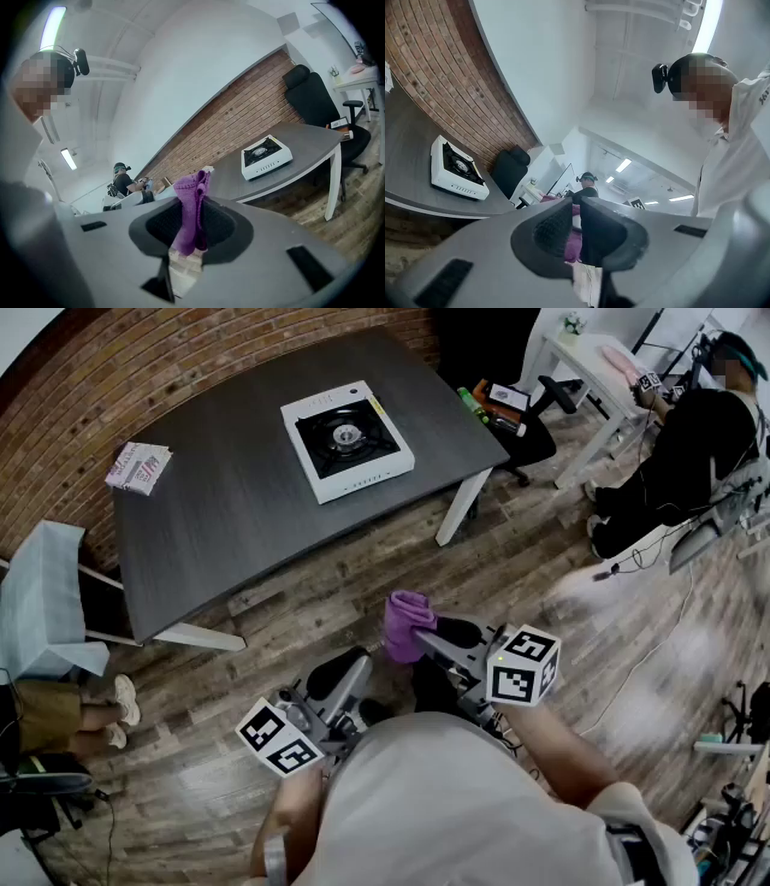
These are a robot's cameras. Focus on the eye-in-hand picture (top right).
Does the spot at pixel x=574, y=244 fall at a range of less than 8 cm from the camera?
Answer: no
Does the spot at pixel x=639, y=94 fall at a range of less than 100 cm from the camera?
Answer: no
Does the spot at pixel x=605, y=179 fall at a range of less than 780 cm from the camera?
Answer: yes
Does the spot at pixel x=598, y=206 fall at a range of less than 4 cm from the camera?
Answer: no
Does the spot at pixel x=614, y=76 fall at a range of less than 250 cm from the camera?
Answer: yes
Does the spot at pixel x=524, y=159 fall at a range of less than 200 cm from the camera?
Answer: yes
